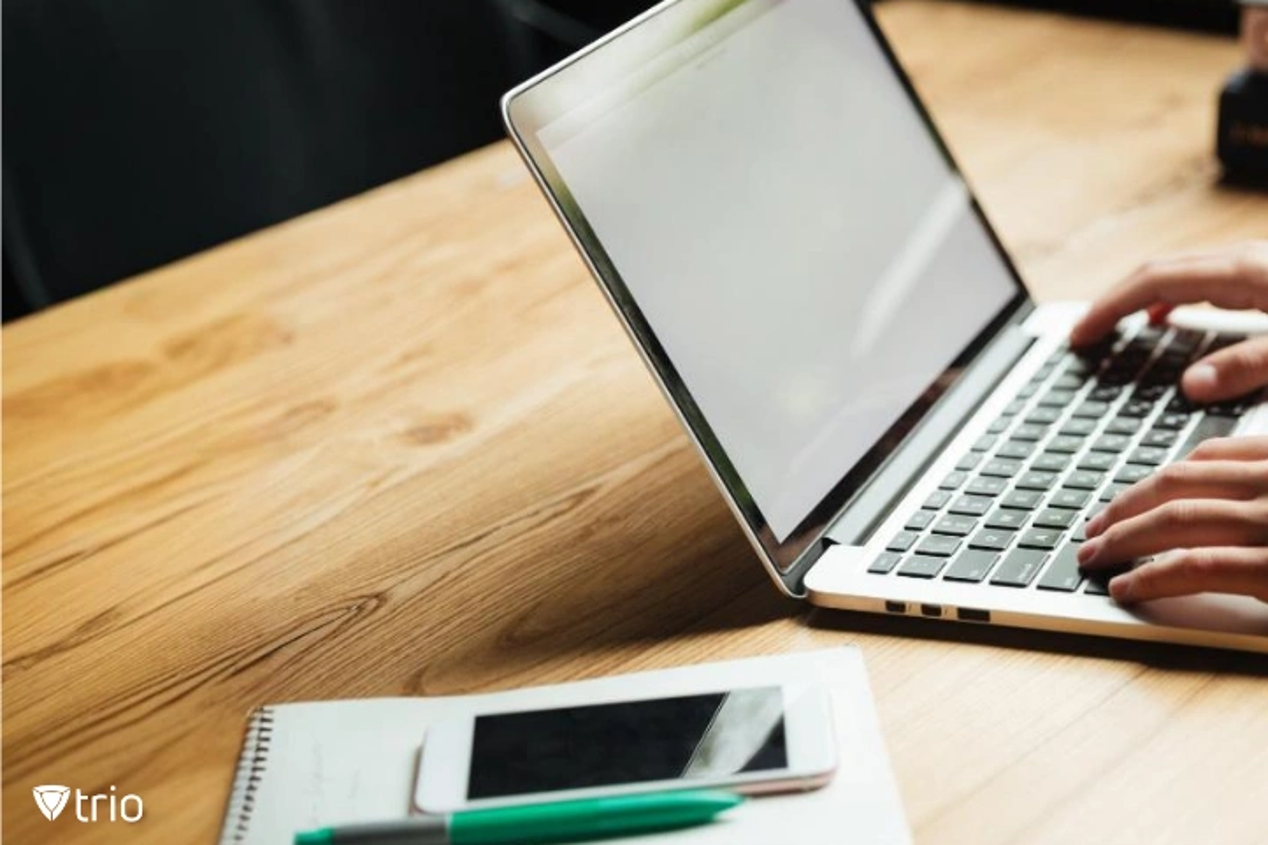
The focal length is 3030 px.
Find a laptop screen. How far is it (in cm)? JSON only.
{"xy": [773, 225], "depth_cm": 110.9}
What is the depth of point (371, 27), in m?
1.584
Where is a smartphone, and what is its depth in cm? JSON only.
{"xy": [631, 747], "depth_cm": 95.3}
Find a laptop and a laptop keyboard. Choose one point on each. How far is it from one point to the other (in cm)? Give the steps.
Laptop: at (900, 322), depth ≈ 114.6 cm
Laptop keyboard: at (1061, 462), depth ≈ 109.8 cm
Difference in the image plane ≈ 7.9 cm
Depth difference = 114.6 − 109.8 = 4.8 cm
Total distance = √(difference in the image plane² + depth difference²) = √(7.9² + 4.8²) = 9.2 cm
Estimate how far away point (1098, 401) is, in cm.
114.8
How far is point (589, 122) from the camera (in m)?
1.038
